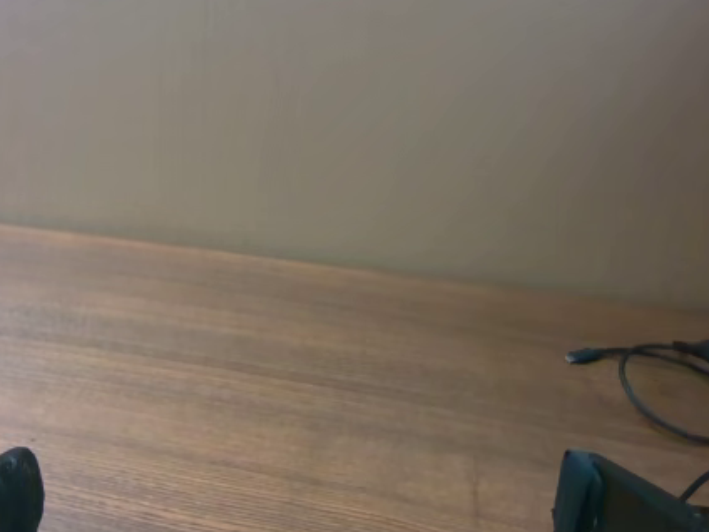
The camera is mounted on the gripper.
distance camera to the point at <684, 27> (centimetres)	54.6
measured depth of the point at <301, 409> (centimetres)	39.9
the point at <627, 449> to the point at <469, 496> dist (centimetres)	13.9
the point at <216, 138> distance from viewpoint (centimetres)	61.2
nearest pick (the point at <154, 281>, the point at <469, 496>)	point at <469, 496>
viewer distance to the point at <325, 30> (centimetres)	56.4
